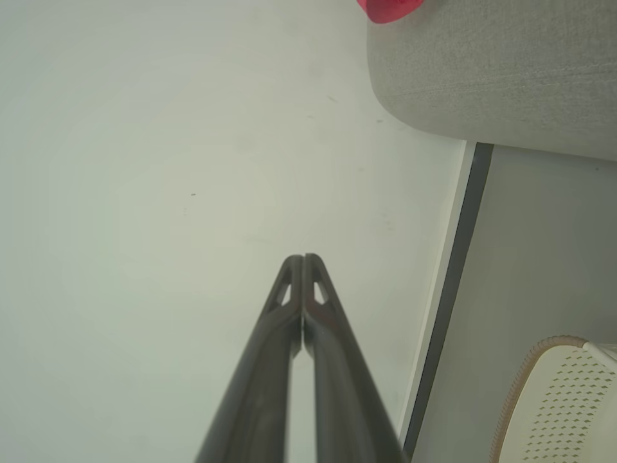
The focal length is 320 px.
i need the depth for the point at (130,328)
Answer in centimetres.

64.6

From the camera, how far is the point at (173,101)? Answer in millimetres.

508

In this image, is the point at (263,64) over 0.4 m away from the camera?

yes

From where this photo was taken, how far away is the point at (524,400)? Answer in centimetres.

40.9

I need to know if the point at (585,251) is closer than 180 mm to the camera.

no

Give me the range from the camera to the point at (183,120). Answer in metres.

0.521

